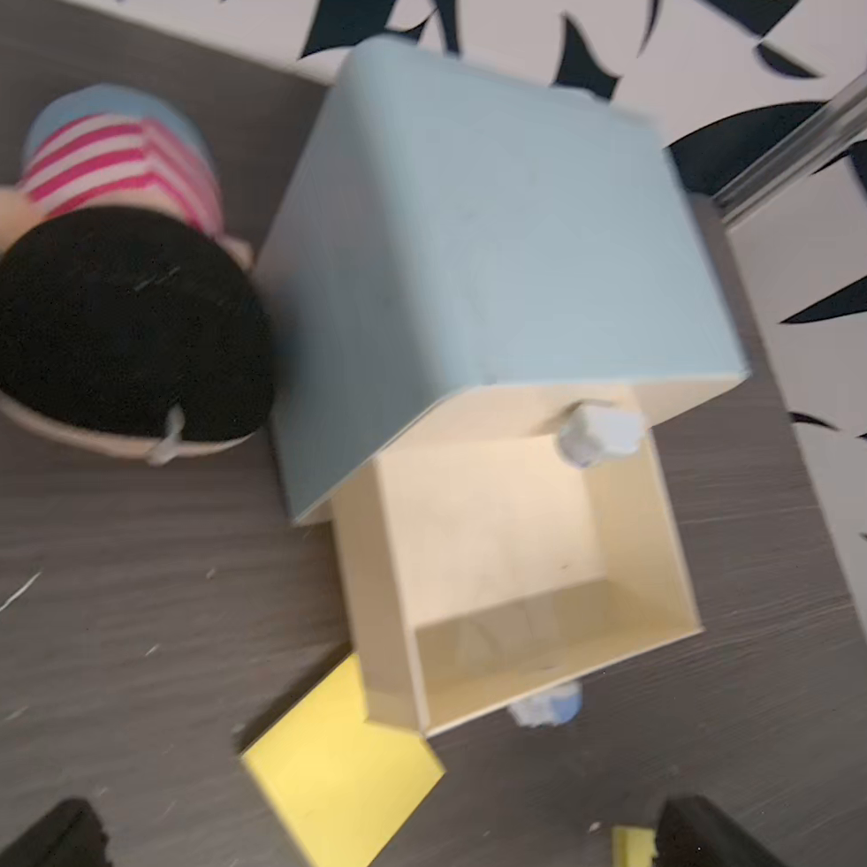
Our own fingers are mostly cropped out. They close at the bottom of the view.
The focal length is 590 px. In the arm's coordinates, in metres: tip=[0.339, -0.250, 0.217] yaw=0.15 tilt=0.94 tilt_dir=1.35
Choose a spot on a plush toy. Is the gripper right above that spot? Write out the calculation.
Plush toy: pixel (117, 338)
Spot straight below the gripper: (163, 783)
Error right in the image ≈ -0.048 m
Error up in the image ≈ 0.141 m
Image right, in the arm's axes = (cos(yaw), sin(yaw)) = (cos(0.15), sin(0.15)) = (0.989, 0.149)
Image up, in the arm's axes = (-sin(yaw), cos(yaw)) = (-0.149, 0.989)
Move = error right × image right + error up × image up = -0.048 × (0.989, 0.149) + 0.141 × (-0.149, 0.989) = (-0.068, 0.132) m
New position = tip + move = (0.339, -0.250) + (-0.068, 0.132) = (0.271, -0.118) m
Length of the move = √((-0.068)² + 0.132²) = 0.148 m
Lined up (within 0.02 m)? 0.148 ≥ 0.02, so no
